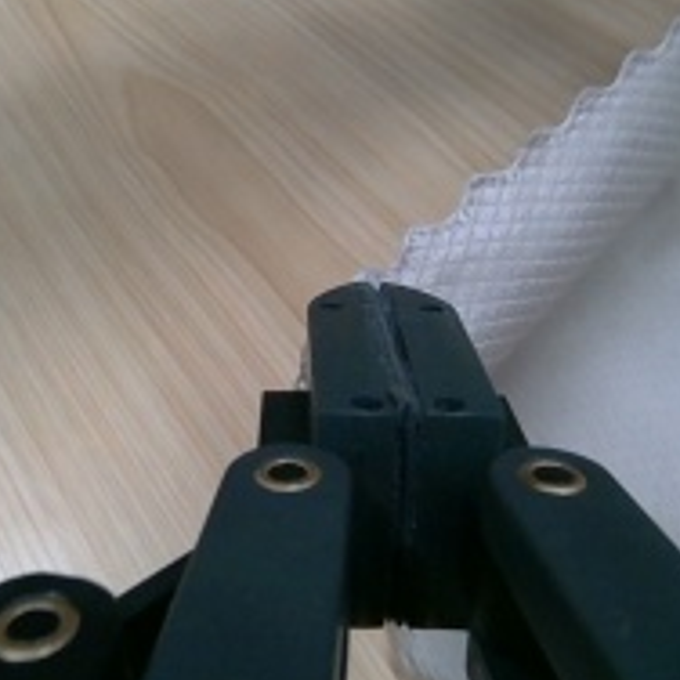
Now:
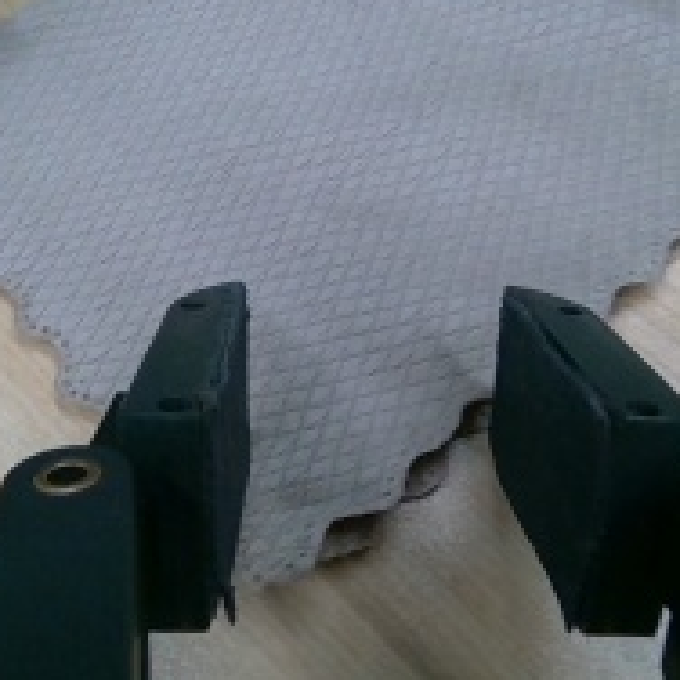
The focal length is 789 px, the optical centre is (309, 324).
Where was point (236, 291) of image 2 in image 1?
on the gripper
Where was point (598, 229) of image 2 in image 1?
out of view
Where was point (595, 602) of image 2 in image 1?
on the gripper
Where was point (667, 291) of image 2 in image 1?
out of view
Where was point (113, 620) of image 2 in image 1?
on the gripper
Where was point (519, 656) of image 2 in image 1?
out of view
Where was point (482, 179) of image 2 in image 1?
out of view
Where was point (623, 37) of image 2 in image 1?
out of view
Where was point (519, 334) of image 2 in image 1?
on the gripper
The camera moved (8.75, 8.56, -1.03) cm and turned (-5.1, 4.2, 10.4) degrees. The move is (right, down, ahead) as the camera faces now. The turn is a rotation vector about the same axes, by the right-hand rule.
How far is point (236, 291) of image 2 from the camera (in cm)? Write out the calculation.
Same point in image 1: it moves with the camera, so can't triangulate
Estimated depth ≈ 9.4 cm
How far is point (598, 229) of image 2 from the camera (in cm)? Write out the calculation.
Same point in image 1: out of view, so can't triangulate
Estimated depth ≈ 12.5 cm
